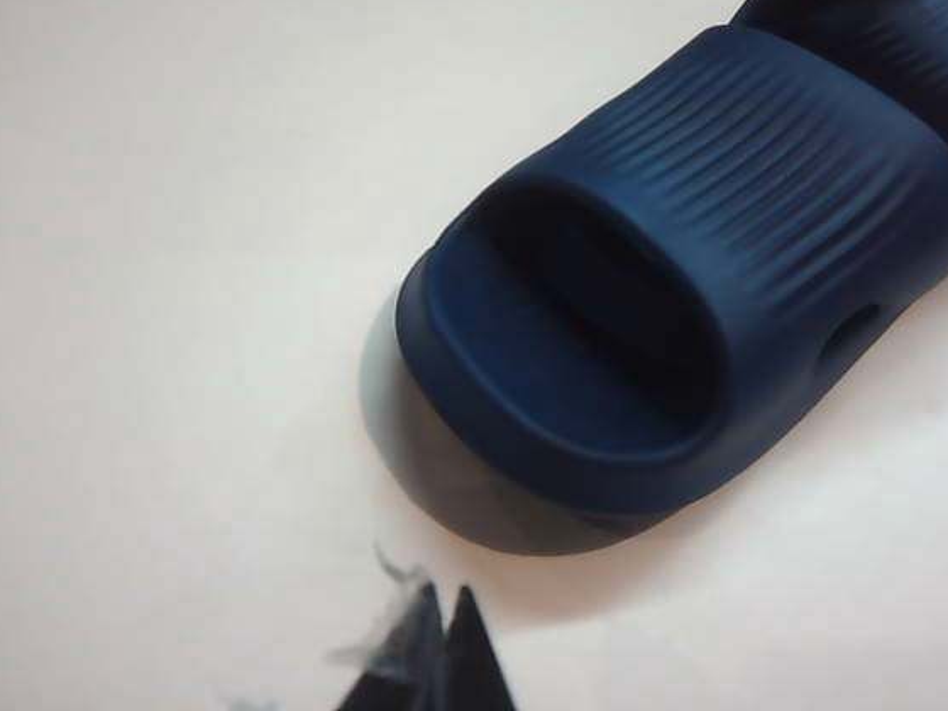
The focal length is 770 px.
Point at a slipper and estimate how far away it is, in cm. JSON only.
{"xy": [647, 300], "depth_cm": 20.1}
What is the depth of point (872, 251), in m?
0.20
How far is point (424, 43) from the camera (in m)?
0.34
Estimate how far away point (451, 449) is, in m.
0.20
